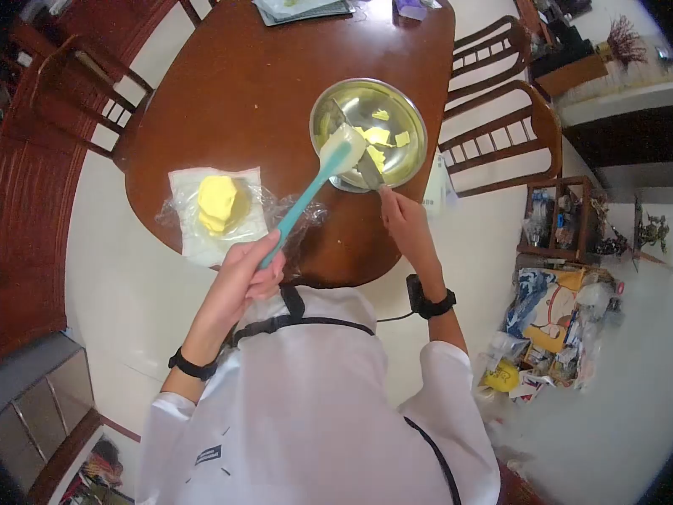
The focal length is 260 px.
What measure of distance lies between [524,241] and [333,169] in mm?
1852

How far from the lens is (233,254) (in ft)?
0.957

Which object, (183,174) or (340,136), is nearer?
(340,136)

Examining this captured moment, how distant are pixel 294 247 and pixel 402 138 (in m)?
0.369

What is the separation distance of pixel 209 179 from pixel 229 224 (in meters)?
0.109

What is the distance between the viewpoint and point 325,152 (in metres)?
0.340

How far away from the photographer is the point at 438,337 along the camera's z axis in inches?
15.43

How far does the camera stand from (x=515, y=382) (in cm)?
141.1

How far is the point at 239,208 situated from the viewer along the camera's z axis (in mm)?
546

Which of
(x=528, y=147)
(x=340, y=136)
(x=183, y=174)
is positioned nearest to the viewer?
(x=340, y=136)

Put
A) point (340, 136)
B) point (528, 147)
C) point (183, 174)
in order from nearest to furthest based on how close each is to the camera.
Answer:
1. point (340, 136)
2. point (183, 174)
3. point (528, 147)

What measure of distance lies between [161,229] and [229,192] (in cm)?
23.5

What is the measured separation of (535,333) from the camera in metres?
1.291

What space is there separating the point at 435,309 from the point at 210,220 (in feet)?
1.553

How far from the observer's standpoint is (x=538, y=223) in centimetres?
145.5

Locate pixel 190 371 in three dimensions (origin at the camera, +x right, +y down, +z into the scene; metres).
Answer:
(-0.188, 0.154, 0.268)

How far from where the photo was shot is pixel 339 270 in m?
0.638

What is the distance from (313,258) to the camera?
0.619 meters

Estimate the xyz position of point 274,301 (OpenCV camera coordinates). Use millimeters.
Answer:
(-121, 95, 488)

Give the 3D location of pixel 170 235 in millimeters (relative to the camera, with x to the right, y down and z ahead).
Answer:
(-417, -41, 552)

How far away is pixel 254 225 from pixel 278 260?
30.4 centimetres
